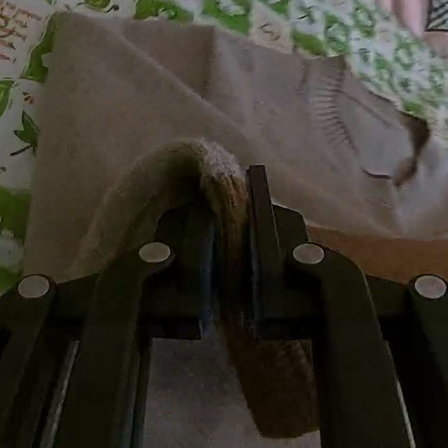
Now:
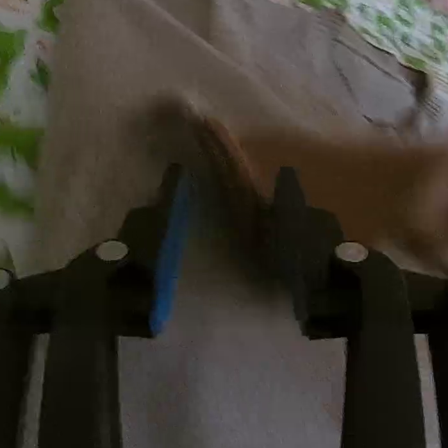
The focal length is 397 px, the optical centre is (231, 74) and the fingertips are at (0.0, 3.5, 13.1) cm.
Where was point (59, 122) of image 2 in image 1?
[47, 182]
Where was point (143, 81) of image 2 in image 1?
[136, 137]
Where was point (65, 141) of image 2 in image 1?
[53, 203]
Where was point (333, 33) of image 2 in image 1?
[334, 82]
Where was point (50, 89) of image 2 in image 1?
[37, 147]
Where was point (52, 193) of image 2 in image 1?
[40, 258]
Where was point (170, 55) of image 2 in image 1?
[166, 114]
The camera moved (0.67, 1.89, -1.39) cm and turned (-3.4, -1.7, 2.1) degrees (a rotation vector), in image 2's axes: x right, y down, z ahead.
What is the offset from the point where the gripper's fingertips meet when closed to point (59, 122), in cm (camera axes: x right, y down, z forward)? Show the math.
In image 1: (47, 182)
Lens distortion: too large to triangulate
Estimated depth ≈ 16.2 cm
Right of the camera ≈ -7.5 cm
Down from the camera ≈ 2.1 cm
From the fingertips = (right, down, depth) − fingertips = (-7.5, 2.1, 16.2) − (0.0, 3.5, 13.1) = (-7.5, -1.4, 3.1) cm
If I closed now, would that point be between the fingertips? no
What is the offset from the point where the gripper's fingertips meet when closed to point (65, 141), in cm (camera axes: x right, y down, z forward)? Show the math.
In image 1: (53, 203)
Lens distortion: too large to triangulate
Estimated depth ≈ 15.8 cm
Right of the camera ≈ -7.1 cm
Down from the camera ≈ 2.9 cm
From the fingertips = (right, down, depth) − fingertips = (-7.1, 2.9, 15.8) − (0.0, 3.5, 13.1) = (-7.1, -0.6, 2.7) cm
If I closed now, would that point be between the fingertips? no
